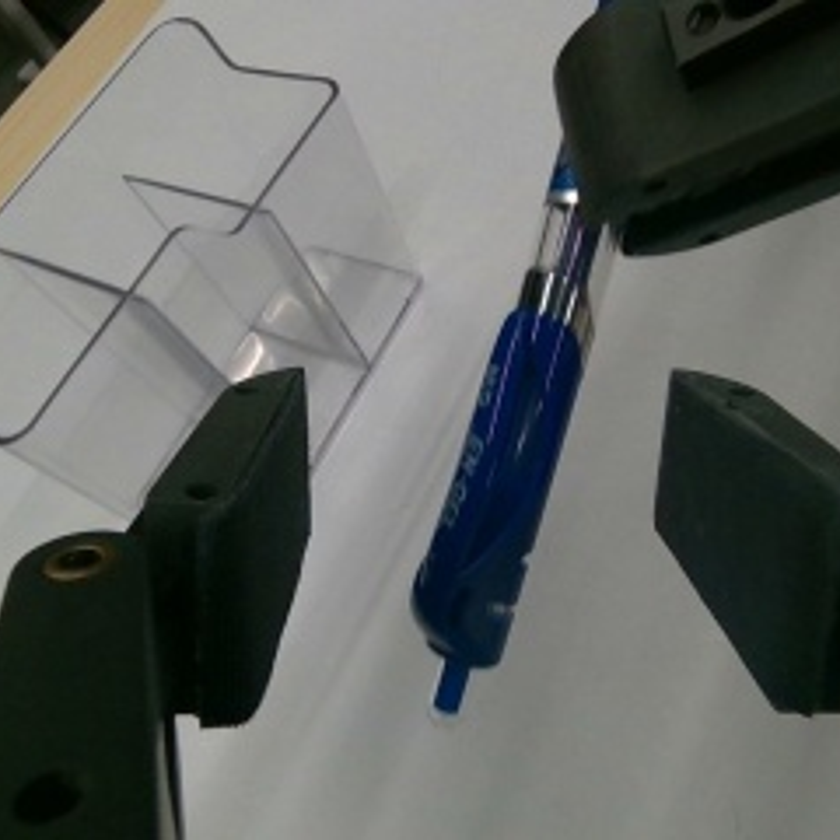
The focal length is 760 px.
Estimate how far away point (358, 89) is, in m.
0.344
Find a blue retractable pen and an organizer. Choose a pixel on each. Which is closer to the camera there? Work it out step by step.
Blue retractable pen: pixel (470, 575), depth ~ 10.5 cm
Organizer: pixel (187, 264), depth ~ 18.0 cm
Comparison: 10.5 < 18.0
Closer to the camera: blue retractable pen
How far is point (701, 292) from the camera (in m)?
0.248
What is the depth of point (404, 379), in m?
0.263
